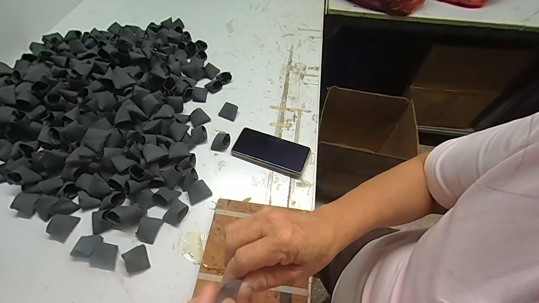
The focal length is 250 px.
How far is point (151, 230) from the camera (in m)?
0.435
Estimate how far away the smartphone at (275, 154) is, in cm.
54.3
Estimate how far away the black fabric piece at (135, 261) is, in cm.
41.8
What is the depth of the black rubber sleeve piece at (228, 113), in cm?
60.0
